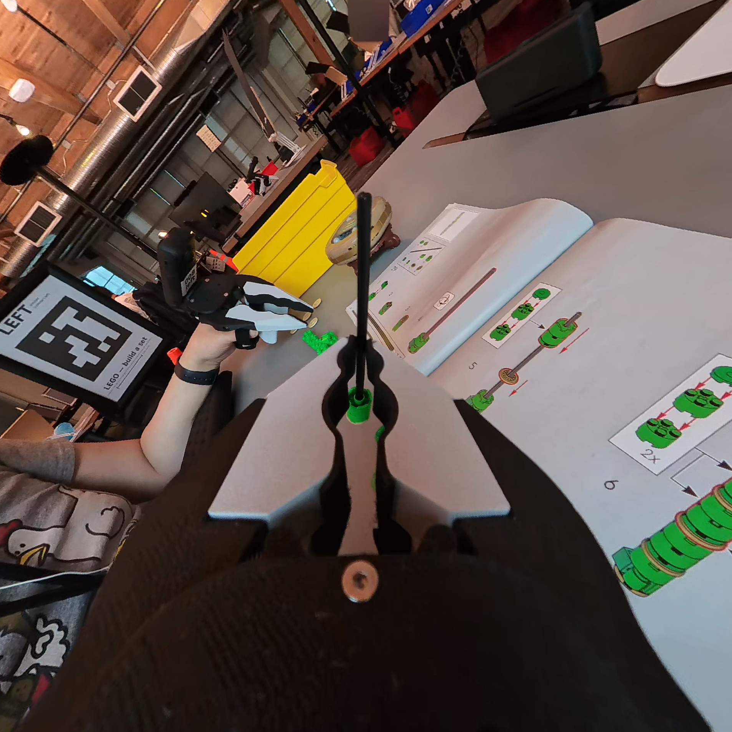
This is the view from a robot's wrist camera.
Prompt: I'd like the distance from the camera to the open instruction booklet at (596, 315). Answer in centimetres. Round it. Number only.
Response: 17

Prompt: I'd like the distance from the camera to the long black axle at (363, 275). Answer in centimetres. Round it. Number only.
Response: 12

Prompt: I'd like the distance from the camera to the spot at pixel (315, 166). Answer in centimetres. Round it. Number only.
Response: 169

